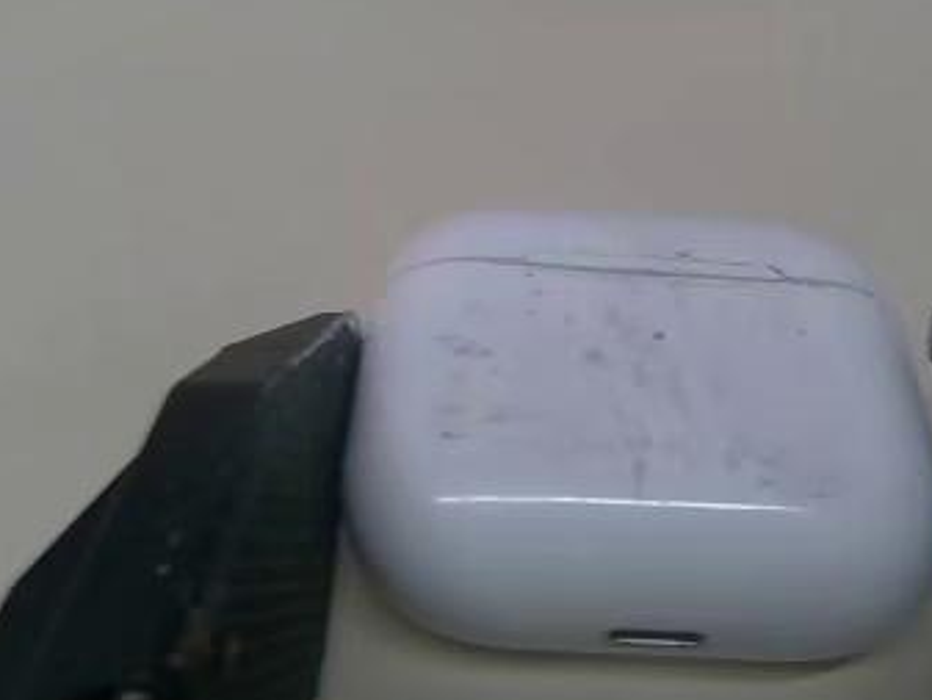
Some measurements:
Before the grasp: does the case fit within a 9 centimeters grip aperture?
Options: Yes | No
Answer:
Yes
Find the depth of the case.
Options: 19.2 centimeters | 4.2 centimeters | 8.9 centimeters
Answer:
8.9 centimeters
